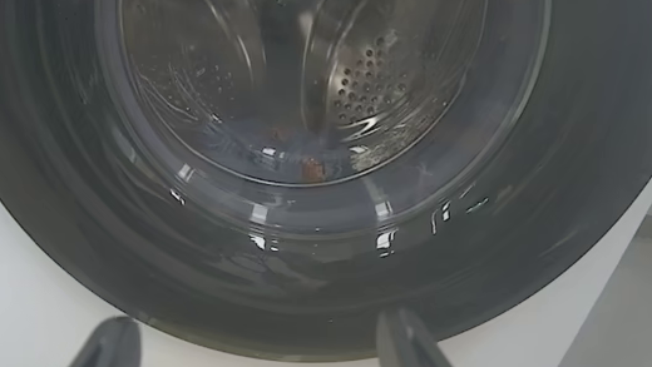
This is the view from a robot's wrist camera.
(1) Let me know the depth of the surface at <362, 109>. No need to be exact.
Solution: 45 cm
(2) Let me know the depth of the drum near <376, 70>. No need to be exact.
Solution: 43 cm
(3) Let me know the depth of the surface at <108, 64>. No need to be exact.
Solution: 39 cm
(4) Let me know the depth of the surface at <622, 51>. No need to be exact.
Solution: 38 cm
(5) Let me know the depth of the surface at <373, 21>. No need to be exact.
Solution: 42 cm
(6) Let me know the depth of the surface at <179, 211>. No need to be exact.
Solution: 43 cm
